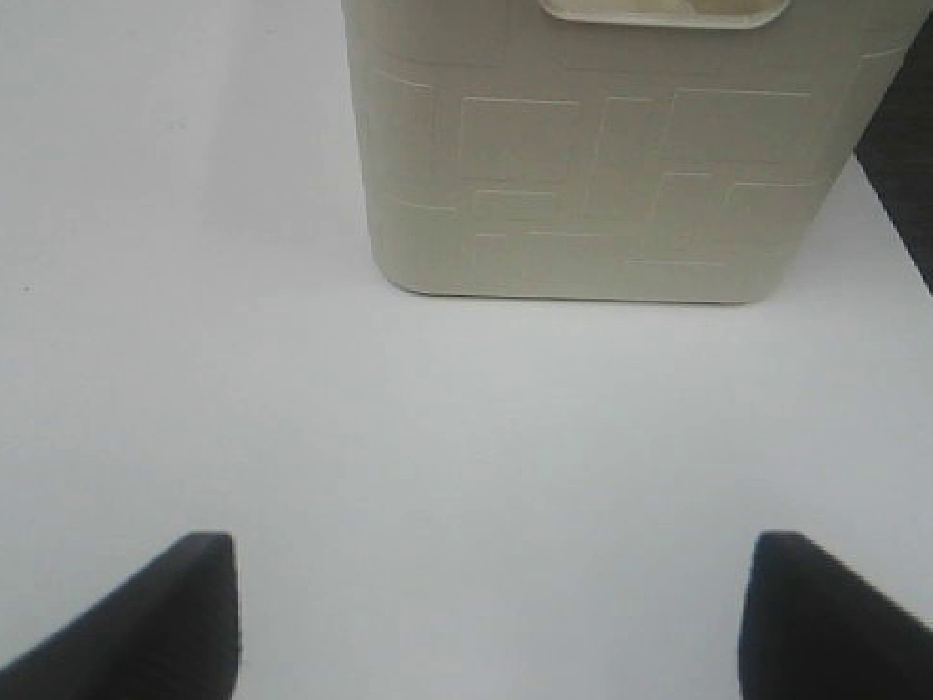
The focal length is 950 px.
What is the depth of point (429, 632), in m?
0.325
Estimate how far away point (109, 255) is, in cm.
43.1
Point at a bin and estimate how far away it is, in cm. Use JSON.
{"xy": [646, 141], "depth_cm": 34.2}
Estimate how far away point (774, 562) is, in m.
0.110
